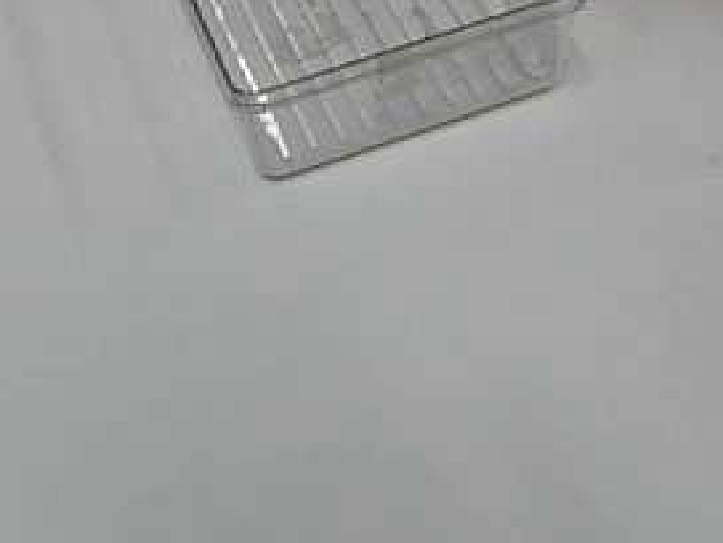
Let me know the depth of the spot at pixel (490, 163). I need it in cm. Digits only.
47.2
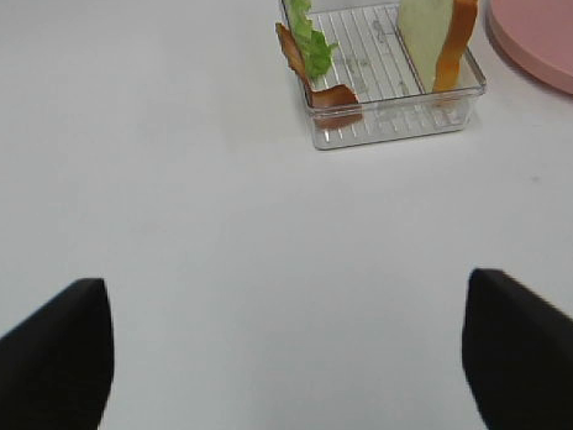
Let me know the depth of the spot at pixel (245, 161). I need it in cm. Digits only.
46.7
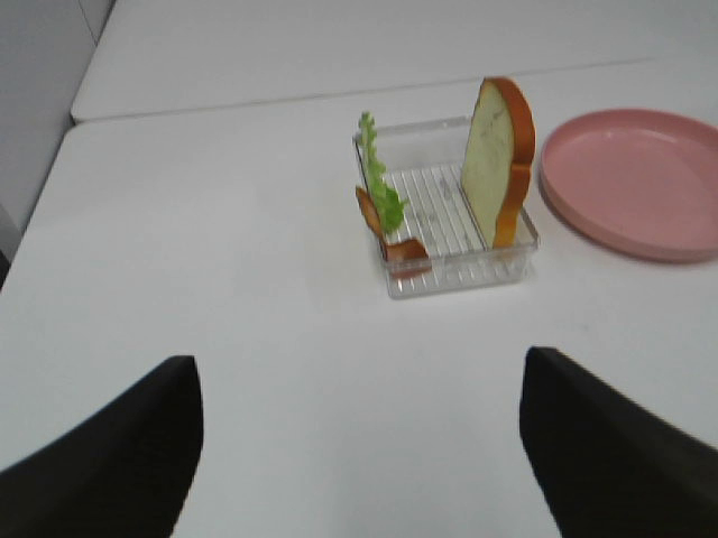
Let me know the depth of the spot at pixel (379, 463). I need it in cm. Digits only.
38.4
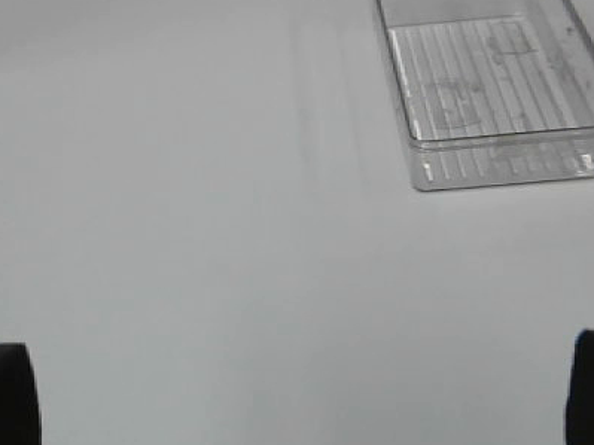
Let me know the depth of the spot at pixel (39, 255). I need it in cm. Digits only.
45.2
